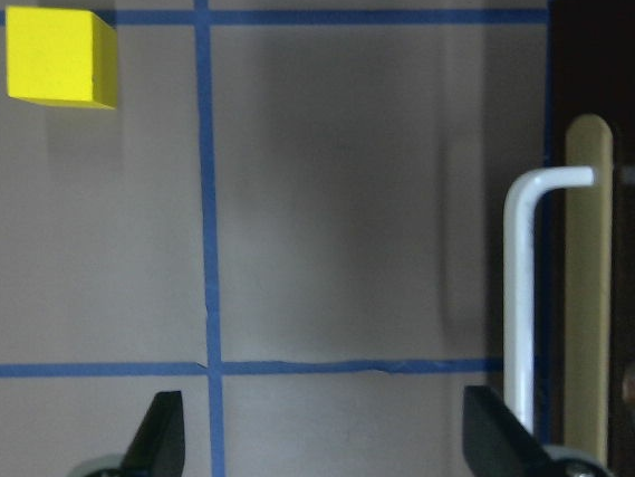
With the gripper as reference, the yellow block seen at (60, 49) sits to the left.
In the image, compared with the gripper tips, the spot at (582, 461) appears lower.
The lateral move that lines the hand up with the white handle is 4 inches to the right.
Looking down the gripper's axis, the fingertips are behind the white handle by 2 inches.
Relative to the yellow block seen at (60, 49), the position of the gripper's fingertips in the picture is lower.
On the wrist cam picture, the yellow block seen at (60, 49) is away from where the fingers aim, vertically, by 5 inches up.
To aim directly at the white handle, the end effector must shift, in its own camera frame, up.
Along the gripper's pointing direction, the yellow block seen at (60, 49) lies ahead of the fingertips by 6 inches.
